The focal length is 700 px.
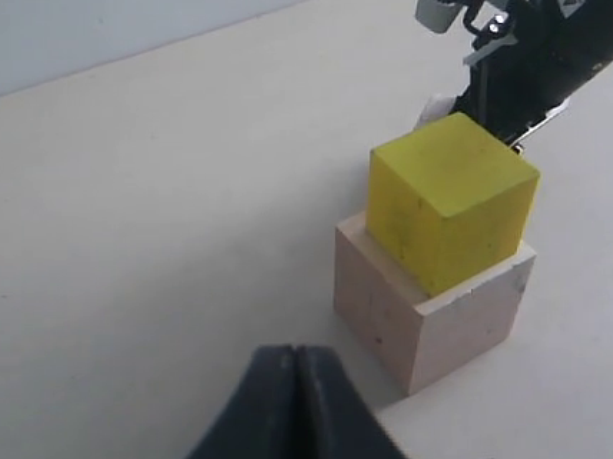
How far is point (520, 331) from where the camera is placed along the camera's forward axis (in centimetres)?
45.0

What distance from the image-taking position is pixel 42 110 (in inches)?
23.88

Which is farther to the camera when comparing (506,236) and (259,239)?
(259,239)

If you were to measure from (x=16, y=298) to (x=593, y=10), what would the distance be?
1.268 ft

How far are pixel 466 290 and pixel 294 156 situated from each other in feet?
0.770

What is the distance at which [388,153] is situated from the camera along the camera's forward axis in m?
0.350

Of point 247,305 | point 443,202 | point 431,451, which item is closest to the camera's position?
point 443,202

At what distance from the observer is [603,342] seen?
1.458ft

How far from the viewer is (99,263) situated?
1.597ft

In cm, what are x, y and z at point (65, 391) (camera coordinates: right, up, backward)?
(-14.3, -9.6, -42.0)

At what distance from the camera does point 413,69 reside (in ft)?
2.137

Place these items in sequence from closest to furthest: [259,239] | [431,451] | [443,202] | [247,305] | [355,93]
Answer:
[443,202], [431,451], [247,305], [259,239], [355,93]

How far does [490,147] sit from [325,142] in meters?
0.239

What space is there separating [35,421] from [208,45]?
15.84 inches

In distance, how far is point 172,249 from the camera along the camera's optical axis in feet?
1.629

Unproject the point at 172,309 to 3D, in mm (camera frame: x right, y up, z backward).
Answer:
(-88, -52, -460)

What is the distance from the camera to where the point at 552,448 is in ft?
1.300

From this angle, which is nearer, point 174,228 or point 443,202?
point 443,202

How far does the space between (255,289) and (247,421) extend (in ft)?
1.258

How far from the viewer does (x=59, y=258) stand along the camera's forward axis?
1.611ft

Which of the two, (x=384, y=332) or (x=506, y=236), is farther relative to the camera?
(x=384, y=332)

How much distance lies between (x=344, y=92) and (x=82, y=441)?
1.210ft

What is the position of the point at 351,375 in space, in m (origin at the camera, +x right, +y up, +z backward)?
(0.027, -0.088, -0.427)
